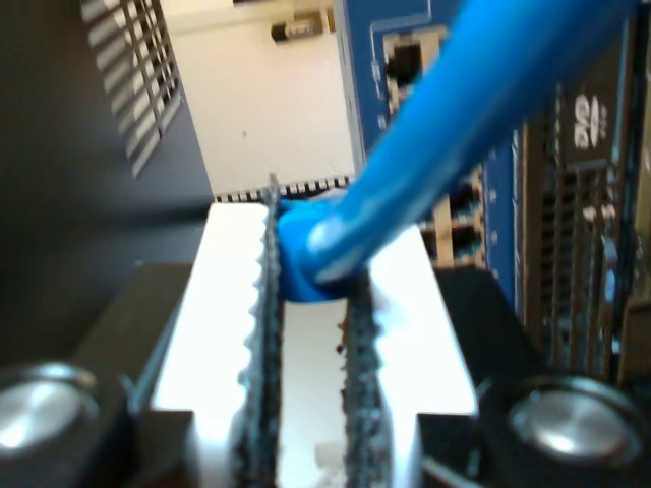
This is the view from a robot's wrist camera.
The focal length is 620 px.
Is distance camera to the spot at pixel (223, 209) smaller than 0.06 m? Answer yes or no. No
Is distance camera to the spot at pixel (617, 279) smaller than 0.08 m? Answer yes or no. No
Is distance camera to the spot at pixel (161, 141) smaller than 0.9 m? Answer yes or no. Yes
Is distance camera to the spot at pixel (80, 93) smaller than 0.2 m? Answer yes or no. No
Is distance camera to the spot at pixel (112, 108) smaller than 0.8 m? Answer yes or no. Yes
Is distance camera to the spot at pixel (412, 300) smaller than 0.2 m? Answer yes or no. Yes
